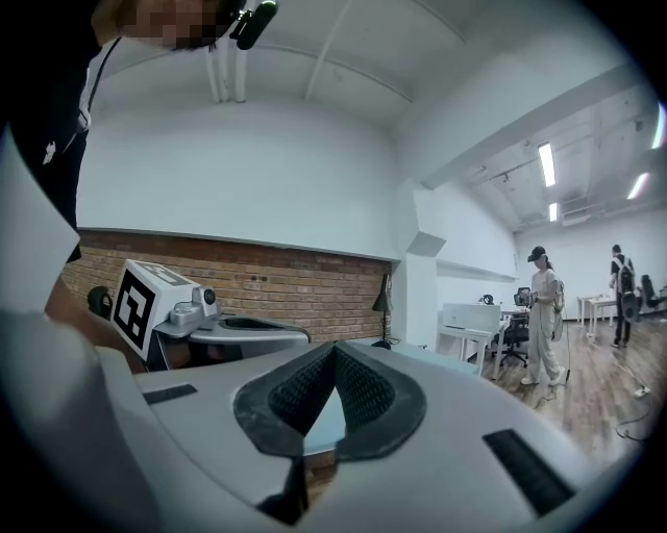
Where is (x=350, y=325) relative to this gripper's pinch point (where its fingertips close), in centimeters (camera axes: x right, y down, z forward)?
(12.9, 43.5, 110.0)

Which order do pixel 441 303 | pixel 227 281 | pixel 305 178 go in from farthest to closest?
pixel 441 303 → pixel 305 178 → pixel 227 281

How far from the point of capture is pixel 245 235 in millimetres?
880

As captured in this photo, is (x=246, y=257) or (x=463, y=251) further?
(x=463, y=251)

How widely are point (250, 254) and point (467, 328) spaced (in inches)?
80.10

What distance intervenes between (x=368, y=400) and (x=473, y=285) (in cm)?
297.6

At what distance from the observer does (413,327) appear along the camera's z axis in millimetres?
1185

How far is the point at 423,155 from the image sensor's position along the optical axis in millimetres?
1166

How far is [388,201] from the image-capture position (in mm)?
1356

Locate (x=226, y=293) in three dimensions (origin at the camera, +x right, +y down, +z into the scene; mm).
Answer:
(-729, 189, 913)

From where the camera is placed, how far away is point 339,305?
119.6 cm

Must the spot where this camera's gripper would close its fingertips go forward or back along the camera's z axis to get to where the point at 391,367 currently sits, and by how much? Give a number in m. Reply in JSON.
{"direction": "back", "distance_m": 0.041}

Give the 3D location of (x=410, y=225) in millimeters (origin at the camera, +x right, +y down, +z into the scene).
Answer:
(630, -335, 1225)

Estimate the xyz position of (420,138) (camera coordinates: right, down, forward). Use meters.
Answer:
(0.829, -1.232, 1.166)

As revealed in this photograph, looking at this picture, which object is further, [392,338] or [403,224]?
[403,224]

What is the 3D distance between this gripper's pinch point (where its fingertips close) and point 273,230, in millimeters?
971

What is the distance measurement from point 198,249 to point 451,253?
243.9cm

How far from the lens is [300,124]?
44.27 inches

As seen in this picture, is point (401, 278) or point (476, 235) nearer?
point (401, 278)

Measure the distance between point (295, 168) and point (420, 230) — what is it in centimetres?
109.1

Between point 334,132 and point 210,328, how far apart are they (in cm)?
175.8

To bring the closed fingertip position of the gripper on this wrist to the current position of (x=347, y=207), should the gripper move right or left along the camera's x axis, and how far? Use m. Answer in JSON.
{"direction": "right", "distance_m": 0.101}

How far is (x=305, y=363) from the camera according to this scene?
0.076m

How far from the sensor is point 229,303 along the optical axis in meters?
0.912

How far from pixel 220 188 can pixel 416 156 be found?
1704 mm

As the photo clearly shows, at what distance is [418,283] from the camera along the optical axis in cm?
127.0

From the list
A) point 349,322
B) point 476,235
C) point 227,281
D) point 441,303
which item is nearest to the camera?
point 227,281
